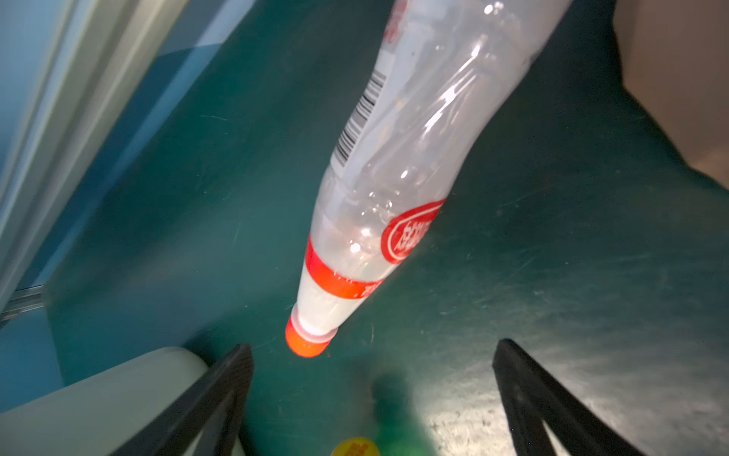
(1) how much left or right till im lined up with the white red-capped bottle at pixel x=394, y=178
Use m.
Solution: right by 0.013 meters
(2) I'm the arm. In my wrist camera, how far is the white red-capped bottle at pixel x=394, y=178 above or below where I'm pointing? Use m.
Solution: up by 0.052 meters
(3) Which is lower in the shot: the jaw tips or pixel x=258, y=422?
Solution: pixel x=258, y=422
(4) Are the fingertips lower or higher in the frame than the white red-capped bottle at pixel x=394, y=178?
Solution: lower
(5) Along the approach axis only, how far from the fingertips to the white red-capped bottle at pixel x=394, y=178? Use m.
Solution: 0.035 meters
